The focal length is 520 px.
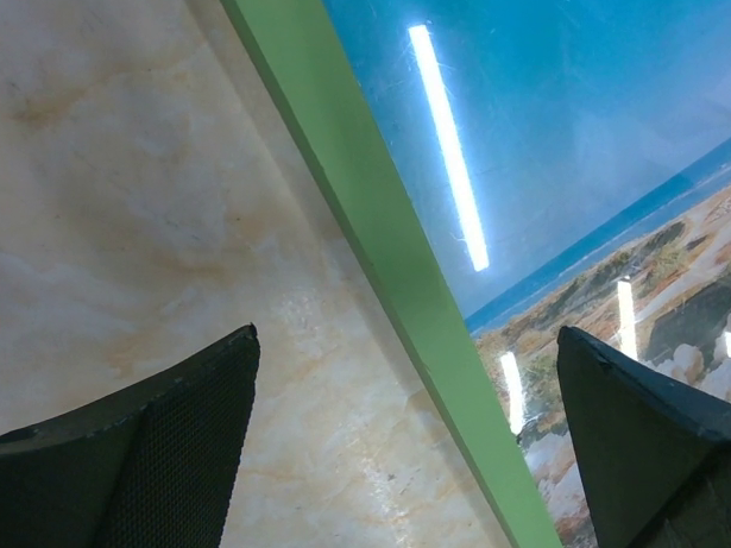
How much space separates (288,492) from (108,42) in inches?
6.44

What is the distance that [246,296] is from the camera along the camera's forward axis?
6.72 inches

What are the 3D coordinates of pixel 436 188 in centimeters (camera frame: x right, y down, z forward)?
(2.5, -2.9, 17.4)

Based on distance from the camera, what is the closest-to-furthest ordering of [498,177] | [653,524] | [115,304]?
[653,524]
[115,304]
[498,177]

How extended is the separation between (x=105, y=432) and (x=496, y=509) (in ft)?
0.680

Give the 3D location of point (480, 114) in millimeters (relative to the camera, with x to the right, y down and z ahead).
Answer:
(39, -53, 169)

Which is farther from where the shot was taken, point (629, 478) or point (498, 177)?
point (498, 177)

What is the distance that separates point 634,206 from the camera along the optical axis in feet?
0.670

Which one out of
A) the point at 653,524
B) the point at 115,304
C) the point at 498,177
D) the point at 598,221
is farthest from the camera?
the point at 598,221

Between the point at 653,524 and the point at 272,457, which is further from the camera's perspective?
the point at 272,457

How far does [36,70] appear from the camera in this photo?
0.438 feet

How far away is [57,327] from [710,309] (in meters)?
0.277

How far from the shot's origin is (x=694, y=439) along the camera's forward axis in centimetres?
7.3

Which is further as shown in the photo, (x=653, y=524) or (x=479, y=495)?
(x=479, y=495)

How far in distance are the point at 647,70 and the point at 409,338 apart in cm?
13.5

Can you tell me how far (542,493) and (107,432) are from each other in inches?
8.89

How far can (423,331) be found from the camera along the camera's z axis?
0.186m

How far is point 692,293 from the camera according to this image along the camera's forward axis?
9.25 inches

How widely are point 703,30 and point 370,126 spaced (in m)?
0.142

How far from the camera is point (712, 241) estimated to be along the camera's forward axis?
22.8 centimetres

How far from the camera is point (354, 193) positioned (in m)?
0.161

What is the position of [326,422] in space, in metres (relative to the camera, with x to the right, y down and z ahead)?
(-0.015, 0.057, 0.198)

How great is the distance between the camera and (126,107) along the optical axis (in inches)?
5.59
